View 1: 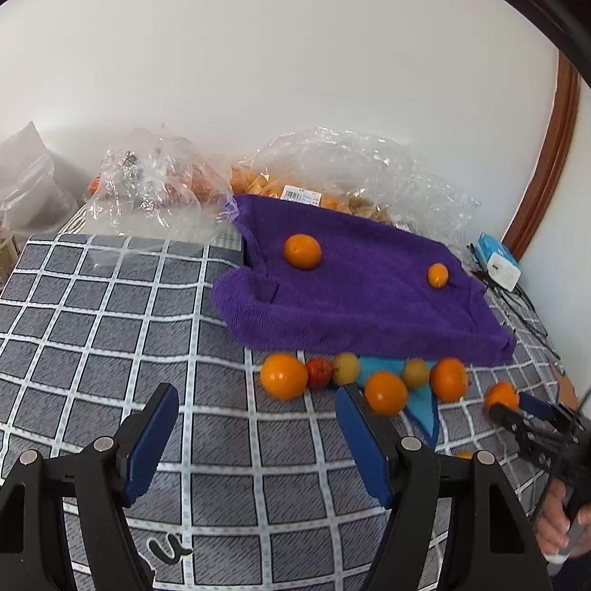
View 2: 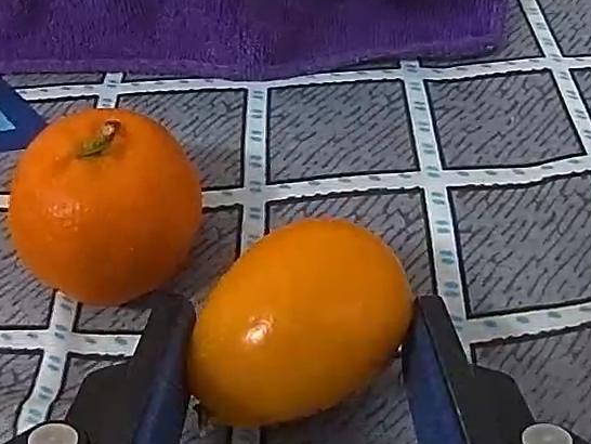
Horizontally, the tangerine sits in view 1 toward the right.
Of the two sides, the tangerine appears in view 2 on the left.
